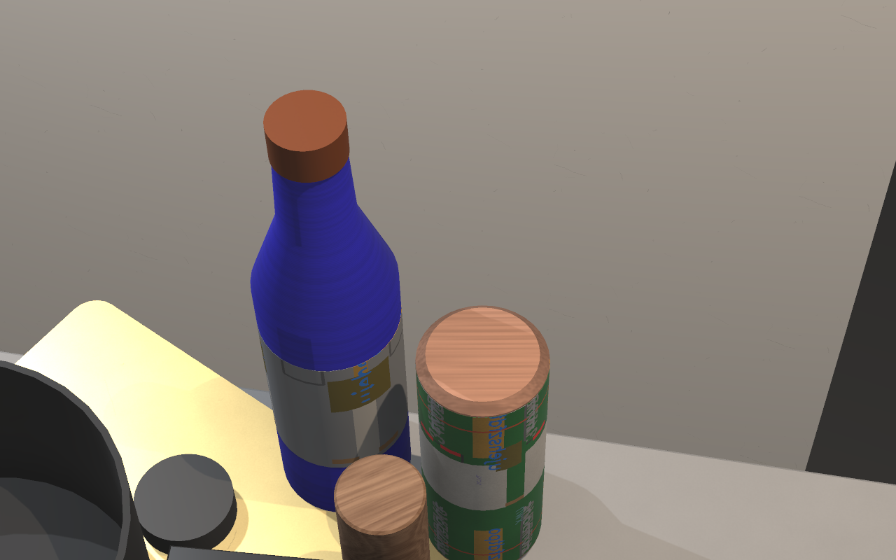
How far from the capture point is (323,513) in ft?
2.523

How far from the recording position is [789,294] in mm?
1190

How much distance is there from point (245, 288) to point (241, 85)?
23.2 cm

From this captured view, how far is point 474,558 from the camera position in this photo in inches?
29.03

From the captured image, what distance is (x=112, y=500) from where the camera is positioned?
744 millimetres

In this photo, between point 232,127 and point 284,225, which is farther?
point 232,127

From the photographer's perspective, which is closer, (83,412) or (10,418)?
(83,412)

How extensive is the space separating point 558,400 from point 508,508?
2.128 ft

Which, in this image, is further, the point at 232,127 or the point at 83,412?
the point at 232,127

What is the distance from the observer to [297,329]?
0.659 metres

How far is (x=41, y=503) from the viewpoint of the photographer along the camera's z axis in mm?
770

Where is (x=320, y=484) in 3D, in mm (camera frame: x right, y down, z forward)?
(-57, 91, 751)

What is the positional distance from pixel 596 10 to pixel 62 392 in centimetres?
45.0

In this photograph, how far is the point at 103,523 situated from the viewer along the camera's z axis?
0.763m

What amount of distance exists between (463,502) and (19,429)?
20.2 cm

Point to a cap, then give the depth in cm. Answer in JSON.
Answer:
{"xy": [185, 503], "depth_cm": 75.6}

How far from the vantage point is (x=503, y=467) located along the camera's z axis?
2.224ft

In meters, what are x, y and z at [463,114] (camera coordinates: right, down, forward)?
(0.010, -0.109, 1.105)
